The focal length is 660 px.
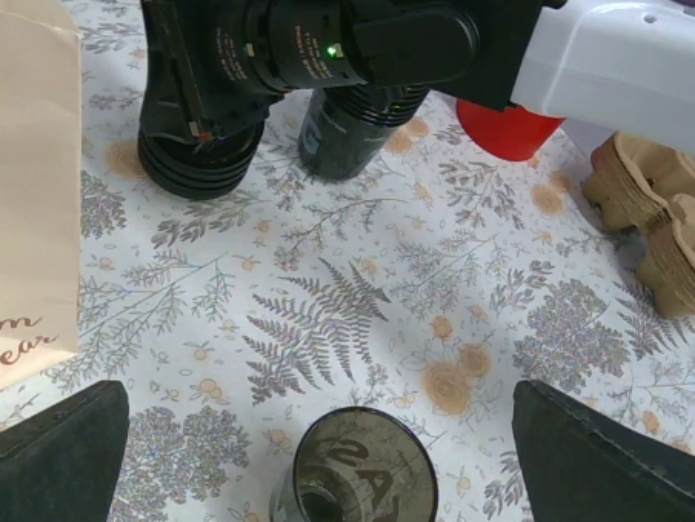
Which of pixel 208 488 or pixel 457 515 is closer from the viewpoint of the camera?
pixel 208 488

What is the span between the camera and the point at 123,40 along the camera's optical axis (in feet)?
1.979

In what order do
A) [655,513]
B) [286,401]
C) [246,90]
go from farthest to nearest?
[286,401] > [246,90] > [655,513]

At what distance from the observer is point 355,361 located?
0.516m

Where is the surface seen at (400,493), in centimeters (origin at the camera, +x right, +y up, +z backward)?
(3.3, -14.5, -40.4)

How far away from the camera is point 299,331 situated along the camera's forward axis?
1.671ft

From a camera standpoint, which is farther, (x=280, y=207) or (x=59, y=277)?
(x=280, y=207)

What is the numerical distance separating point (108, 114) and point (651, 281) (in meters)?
0.549

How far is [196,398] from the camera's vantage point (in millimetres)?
448

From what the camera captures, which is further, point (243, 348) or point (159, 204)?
point (159, 204)

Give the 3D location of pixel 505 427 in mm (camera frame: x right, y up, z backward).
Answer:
(129, -137, -539)

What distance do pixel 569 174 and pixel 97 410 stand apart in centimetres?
71.6

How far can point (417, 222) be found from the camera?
624 millimetres

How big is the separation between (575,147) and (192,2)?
547 mm

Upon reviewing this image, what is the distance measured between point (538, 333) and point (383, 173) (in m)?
0.209

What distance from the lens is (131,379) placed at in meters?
0.437

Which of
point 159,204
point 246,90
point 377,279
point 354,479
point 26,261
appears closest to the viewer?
point 26,261

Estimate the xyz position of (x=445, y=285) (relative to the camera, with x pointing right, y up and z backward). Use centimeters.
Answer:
(8.7, -2.3, -59.6)

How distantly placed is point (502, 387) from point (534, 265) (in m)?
0.151

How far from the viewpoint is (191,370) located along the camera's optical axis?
0.458m

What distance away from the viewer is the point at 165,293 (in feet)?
1.582

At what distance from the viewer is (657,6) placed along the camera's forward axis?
284 millimetres

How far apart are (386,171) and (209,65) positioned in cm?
27.6
